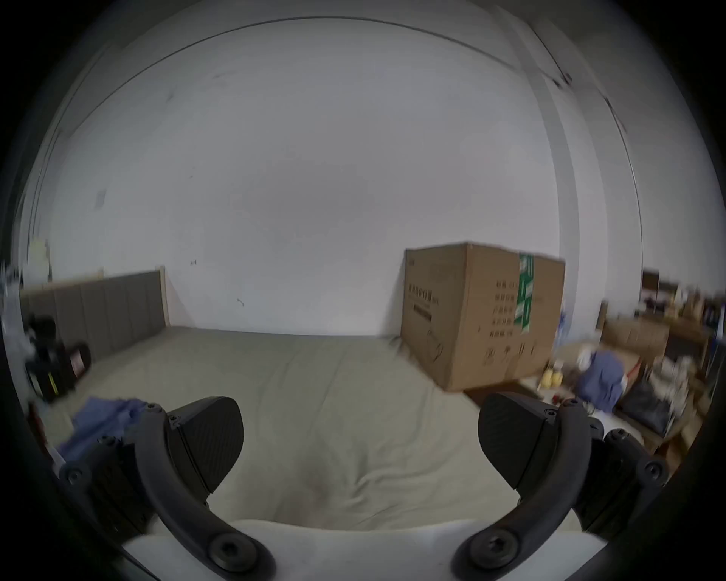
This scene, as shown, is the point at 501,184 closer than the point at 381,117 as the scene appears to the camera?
No

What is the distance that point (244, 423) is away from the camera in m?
0.43

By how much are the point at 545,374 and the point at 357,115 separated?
162.7 cm

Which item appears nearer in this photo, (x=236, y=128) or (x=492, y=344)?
(x=492, y=344)

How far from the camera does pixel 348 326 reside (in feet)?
3.88

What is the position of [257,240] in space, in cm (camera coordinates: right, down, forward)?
(-56.9, -27.2, 105.5)

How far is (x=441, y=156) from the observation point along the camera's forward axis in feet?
3.60

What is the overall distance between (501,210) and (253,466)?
5.663ft

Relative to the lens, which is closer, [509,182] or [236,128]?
[236,128]

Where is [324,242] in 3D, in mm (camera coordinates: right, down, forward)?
(-200, -256, 1104)

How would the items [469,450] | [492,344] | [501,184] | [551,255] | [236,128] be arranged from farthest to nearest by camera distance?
[551,255], [501,184], [236,128], [492,344], [469,450]

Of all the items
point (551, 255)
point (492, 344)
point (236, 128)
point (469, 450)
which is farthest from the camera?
point (551, 255)

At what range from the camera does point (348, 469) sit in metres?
0.34

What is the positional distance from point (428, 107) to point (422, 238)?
0.93 meters

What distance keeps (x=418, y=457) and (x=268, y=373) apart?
570mm

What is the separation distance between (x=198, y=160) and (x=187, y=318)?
99.9 centimetres

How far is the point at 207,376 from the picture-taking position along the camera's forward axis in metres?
0.60

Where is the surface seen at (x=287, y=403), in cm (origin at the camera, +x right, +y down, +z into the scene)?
(-21.9, 32.4, 54.2)

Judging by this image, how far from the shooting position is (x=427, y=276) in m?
0.86

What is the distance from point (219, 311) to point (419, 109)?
5.793 feet

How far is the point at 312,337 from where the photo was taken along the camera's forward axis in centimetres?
110.0

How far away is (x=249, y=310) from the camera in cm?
110.0

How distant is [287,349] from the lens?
36.07 inches
